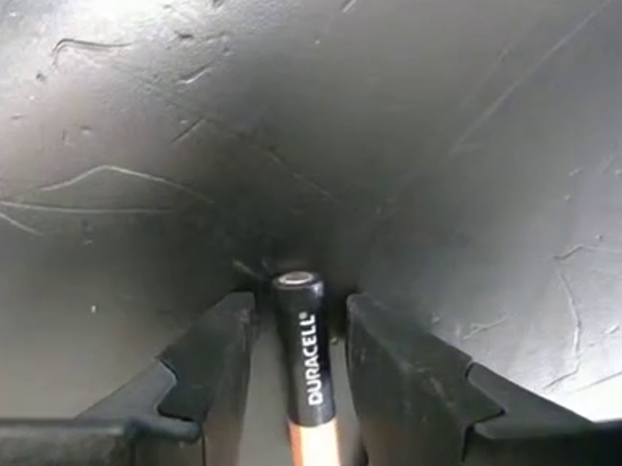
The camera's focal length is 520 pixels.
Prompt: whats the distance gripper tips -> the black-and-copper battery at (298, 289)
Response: 0.9cm

